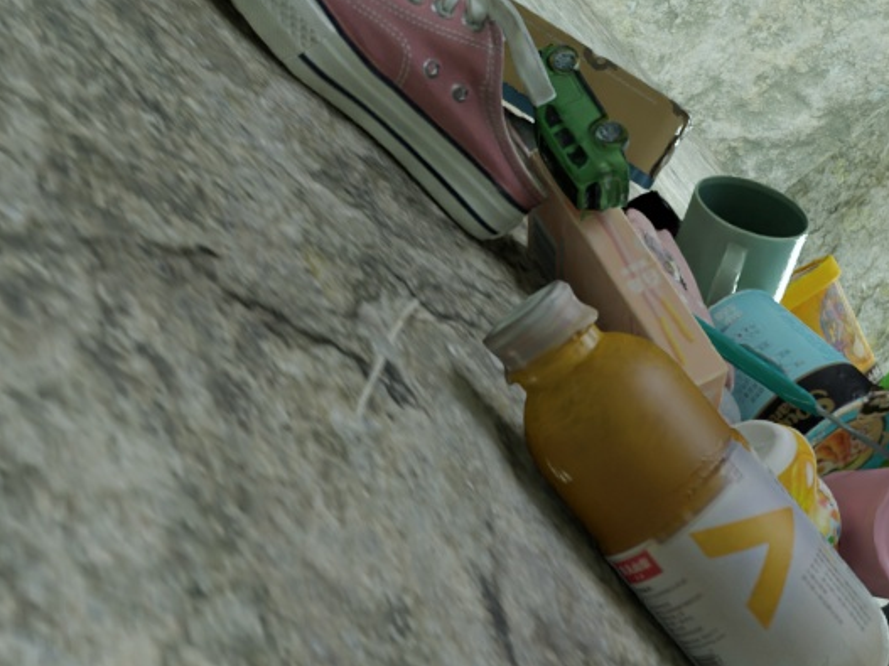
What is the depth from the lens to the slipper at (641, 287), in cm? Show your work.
Opposite edges: (526, 222), (732, 410)
Actual span across the view ≈ 16.7 cm
Span in pixels = √((732 - 526)² + (410 - 222)²) = 279 px
Focal length ≈ 1550 px
Distance = focal length · actual span / span in pixels = 1550 · 16.7 / 279 = 92.8 cm
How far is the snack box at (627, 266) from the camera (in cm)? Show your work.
Opposite edges: (541, 202), (729, 385)
Actual span across the view ≈ 13.2 cm
Span in pixels = √((729 - 541)² + (385 - 202)²) = 262 px
Distance = focal length · actual span / span in pixels = 1550 · 13.2 / 262 = 78.1 cm
